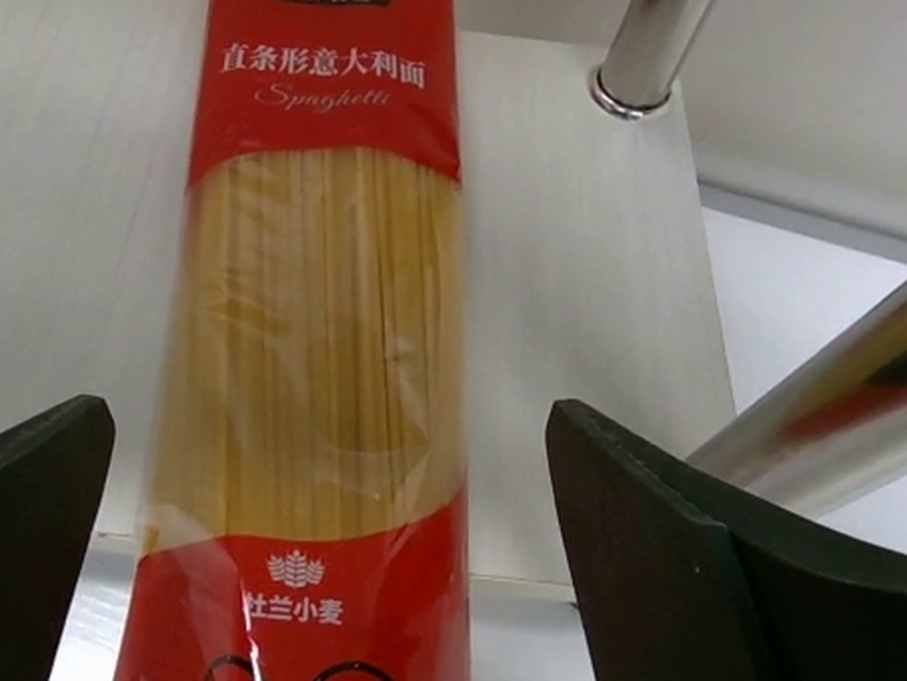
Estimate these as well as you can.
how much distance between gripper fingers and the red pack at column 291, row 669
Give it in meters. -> The red pack at column 291, row 669 is 0.049 m away.
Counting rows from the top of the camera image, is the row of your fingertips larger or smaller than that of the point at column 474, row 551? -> The row number is smaller for the fingertips.
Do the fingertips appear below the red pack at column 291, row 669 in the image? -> No.
